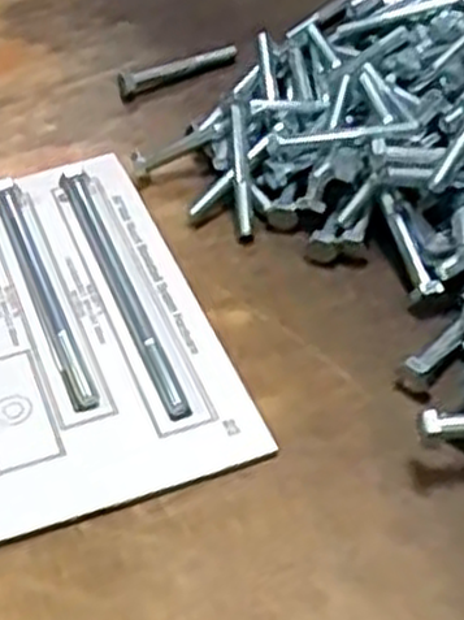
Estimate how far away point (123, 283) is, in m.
0.483
